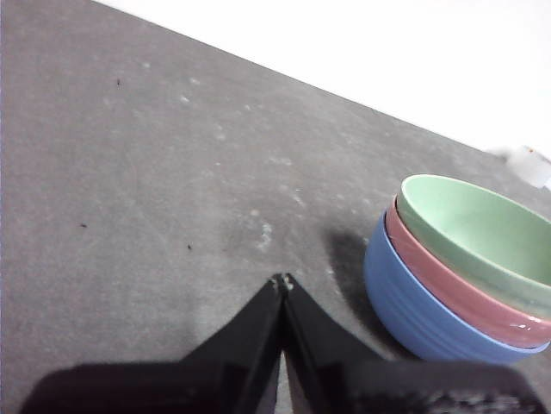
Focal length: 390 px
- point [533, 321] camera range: 23.8cm
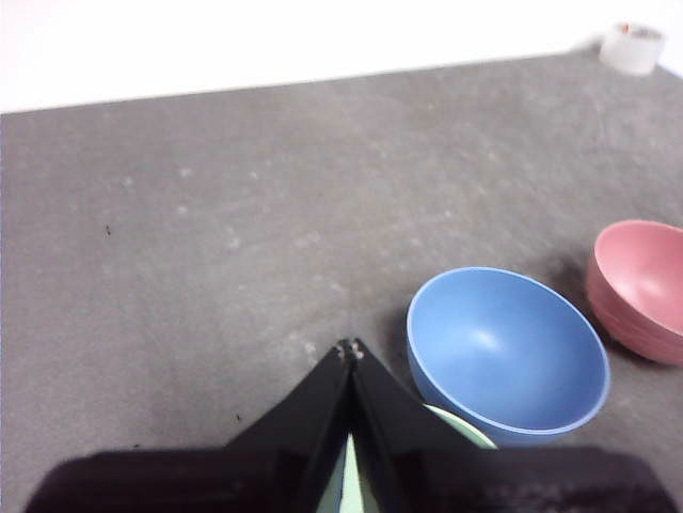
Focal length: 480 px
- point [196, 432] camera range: 37.2cm
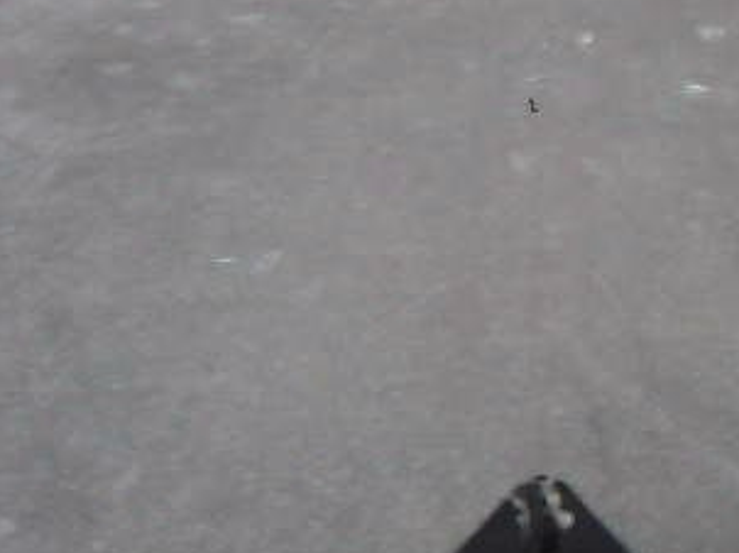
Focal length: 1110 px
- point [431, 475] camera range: 31.5cm
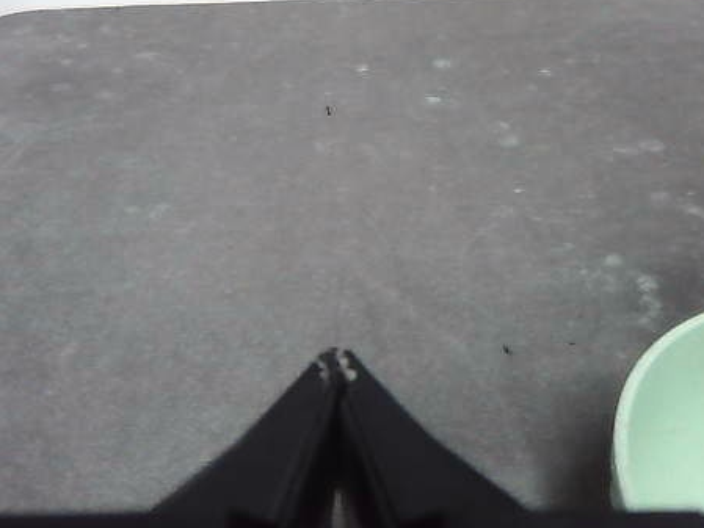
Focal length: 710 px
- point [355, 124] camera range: 49.7cm
